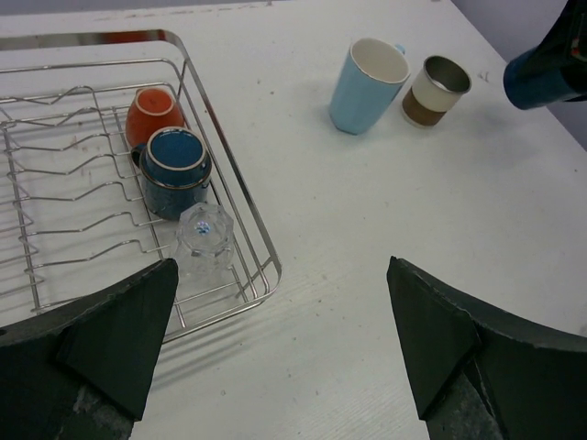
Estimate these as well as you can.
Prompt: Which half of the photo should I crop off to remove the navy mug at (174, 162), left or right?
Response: Left.

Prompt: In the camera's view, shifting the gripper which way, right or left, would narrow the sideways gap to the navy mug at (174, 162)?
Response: Left.

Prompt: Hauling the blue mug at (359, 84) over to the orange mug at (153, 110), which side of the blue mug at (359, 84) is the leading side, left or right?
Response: Left.

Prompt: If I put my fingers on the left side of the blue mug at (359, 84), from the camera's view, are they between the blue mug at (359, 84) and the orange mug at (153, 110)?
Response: Yes.

